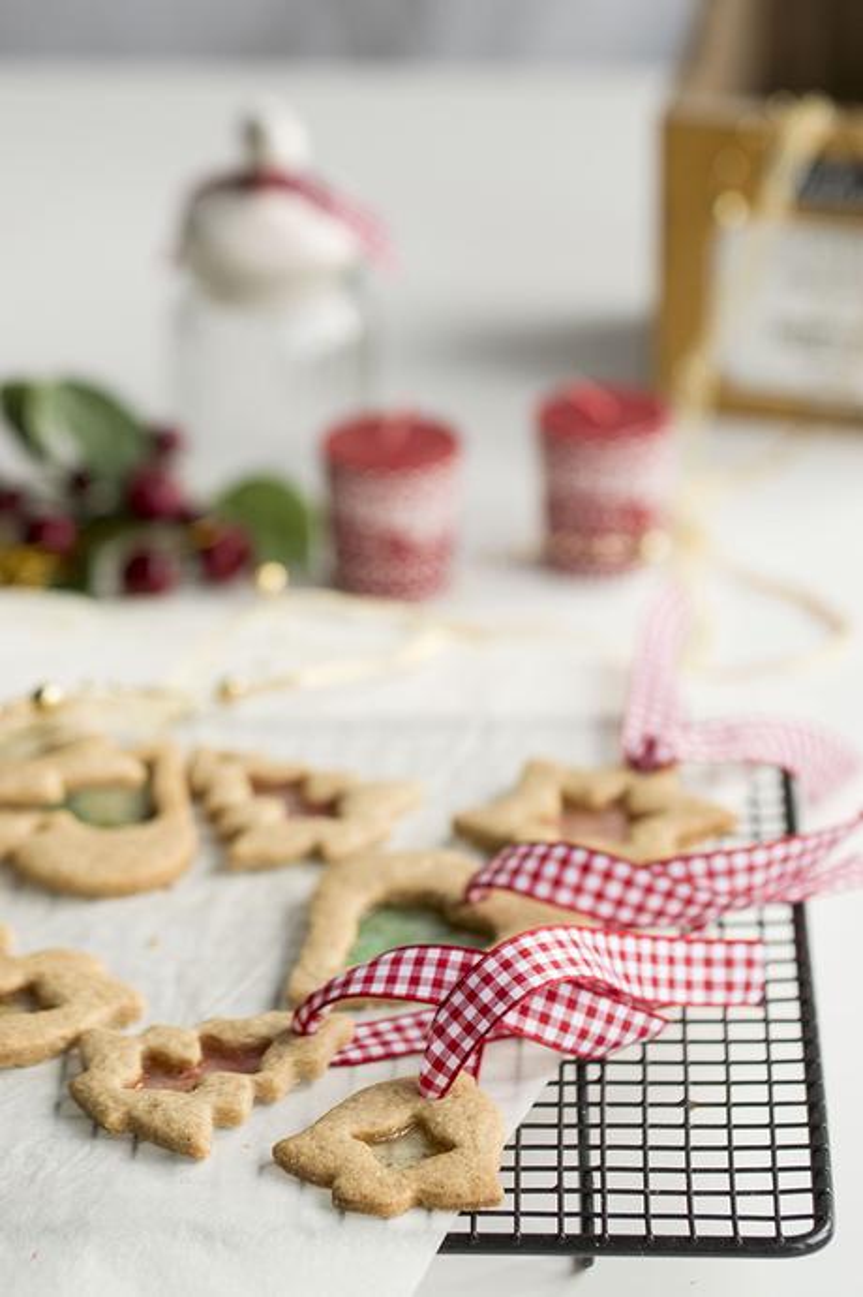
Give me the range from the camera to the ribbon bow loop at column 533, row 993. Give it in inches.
34.7
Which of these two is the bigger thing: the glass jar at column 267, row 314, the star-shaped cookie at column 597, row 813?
glass jar
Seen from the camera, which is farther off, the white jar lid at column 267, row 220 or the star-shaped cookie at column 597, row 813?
white jar lid
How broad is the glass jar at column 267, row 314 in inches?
2.6
